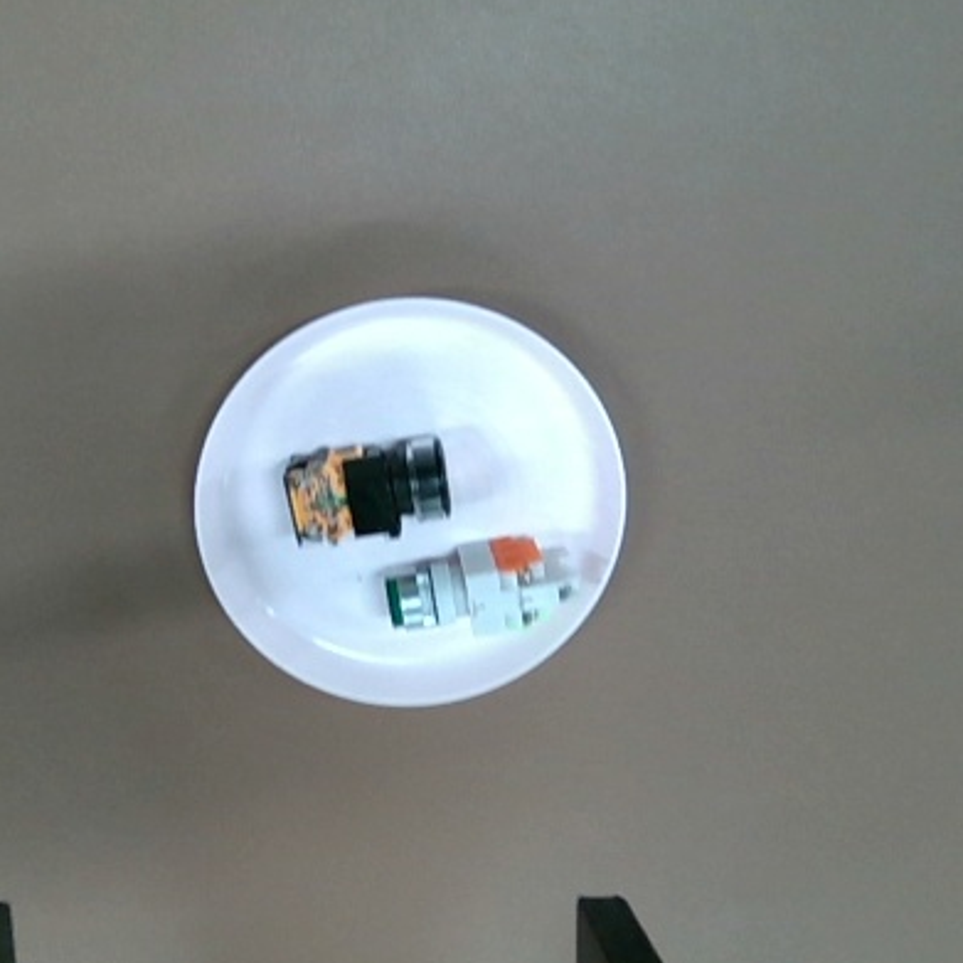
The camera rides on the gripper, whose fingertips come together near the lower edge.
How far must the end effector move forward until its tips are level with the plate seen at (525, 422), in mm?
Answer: Close to 256 mm.
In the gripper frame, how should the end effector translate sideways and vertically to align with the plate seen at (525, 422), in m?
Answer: To center the plate seen at (525, 422) on the tool axis, the gripper moves 0.085 m to the right and 0.094 m up.
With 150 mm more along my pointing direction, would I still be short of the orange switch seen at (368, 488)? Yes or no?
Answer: Yes
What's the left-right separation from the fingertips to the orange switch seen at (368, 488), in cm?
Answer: Best guess: 1.7 cm to the right.
